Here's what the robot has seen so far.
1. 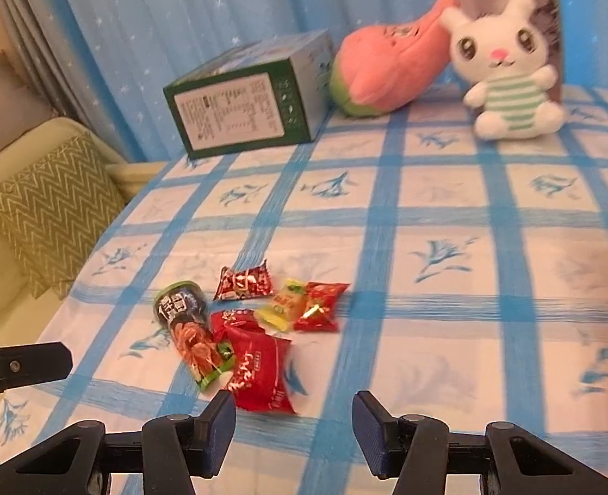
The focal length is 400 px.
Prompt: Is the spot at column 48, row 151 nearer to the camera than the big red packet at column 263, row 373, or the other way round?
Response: The big red packet at column 263, row 373 is nearer the lens.

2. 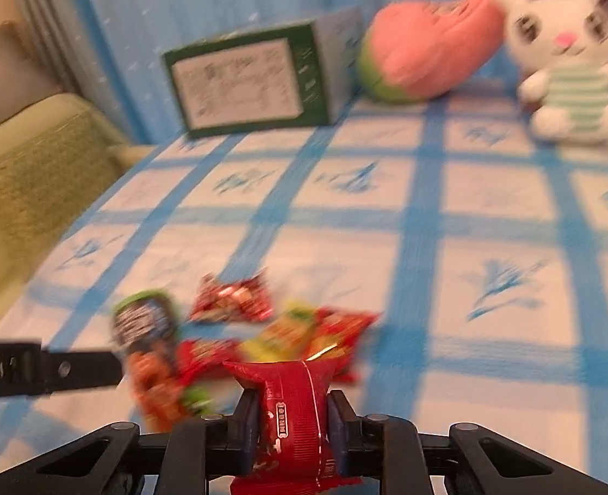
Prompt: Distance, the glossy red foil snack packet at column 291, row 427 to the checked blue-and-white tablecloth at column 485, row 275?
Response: Around 17.3 centimeters.

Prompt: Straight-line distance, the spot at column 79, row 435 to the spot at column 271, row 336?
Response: I get 13.3 centimeters.

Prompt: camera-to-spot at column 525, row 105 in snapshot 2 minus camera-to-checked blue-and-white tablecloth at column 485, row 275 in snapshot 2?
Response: About 19.4 centimeters.

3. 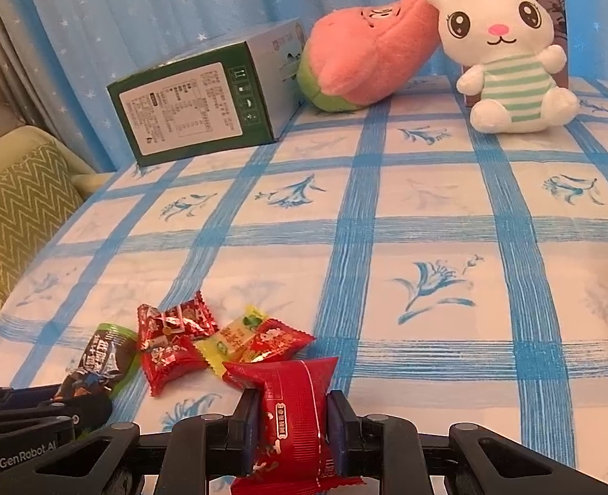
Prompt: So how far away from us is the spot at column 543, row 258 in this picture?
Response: 23.8 centimeters or so.

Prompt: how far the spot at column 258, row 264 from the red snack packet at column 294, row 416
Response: They're about 18.2 centimeters apart.

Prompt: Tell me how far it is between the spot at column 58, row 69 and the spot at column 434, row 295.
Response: Straight line: 135.2 centimeters.

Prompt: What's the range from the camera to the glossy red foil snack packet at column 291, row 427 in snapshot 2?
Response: 11.7 centimeters or so.

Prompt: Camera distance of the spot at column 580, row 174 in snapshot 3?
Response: Estimated at 30.1 centimeters.

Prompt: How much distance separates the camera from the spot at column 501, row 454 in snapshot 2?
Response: Roughly 7.2 centimeters from the viewpoint.

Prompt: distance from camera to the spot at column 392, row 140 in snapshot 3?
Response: 41.3 centimeters.

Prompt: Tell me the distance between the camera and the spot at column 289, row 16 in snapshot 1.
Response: Roughly 81.0 centimeters from the viewpoint.

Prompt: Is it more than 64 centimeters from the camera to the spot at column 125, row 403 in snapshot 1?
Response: No.

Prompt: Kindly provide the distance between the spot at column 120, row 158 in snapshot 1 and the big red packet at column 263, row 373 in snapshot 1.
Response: 137.1 centimeters

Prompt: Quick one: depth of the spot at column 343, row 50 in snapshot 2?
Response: 48.3 centimeters from the camera.

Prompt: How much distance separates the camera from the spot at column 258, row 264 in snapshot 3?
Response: It's roughly 29.7 centimeters from the lens.

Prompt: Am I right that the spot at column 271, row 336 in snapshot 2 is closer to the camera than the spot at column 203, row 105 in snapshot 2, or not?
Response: Yes.

